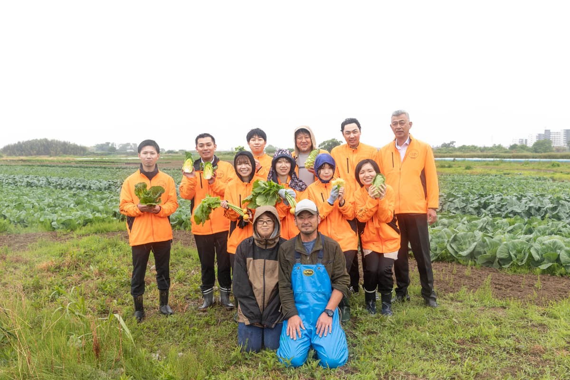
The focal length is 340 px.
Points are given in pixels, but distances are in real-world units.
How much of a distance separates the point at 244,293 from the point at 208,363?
2.53ft

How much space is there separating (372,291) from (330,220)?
1.17 meters

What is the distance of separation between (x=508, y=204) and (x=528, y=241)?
541 cm

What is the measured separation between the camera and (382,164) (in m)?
4.74

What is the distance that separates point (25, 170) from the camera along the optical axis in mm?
37594

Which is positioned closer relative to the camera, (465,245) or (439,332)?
(439,332)

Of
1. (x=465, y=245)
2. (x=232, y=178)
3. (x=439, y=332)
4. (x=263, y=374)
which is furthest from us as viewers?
(x=465, y=245)

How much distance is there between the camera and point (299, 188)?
4.39 metres

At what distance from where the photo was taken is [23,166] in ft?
152

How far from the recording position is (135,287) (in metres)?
4.50

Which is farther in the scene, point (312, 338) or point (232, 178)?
point (232, 178)

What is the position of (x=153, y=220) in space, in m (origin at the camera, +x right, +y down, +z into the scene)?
(-1.69, 0.39, 4.44)

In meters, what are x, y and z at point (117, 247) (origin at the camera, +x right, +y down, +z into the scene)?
(-3.73, 1.28, 7.67)

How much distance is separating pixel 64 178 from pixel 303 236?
27.7 metres

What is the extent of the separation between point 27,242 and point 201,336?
686cm

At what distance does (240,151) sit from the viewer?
4.46 meters

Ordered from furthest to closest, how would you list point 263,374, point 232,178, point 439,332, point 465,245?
point 465,245 > point 232,178 > point 439,332 > point 263,374

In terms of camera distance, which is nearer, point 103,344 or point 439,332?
point 103,344

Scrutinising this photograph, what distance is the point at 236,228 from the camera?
4.45m

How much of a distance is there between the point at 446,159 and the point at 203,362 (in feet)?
185

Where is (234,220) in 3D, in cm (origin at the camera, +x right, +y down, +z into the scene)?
(-66, 40, 447)

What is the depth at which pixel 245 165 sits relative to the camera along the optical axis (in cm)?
434

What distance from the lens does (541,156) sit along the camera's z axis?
53562 mm
